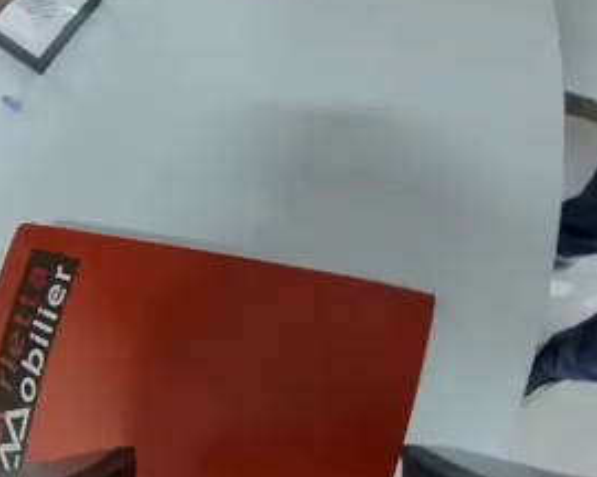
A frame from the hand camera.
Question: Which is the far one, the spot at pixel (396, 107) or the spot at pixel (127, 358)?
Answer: The spot at pixel (396, 107)

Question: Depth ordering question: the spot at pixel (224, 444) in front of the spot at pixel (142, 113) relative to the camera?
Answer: Yes

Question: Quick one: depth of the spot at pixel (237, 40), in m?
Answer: 0.274 meters

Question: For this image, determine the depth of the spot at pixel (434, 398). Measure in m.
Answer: 0.143 meters

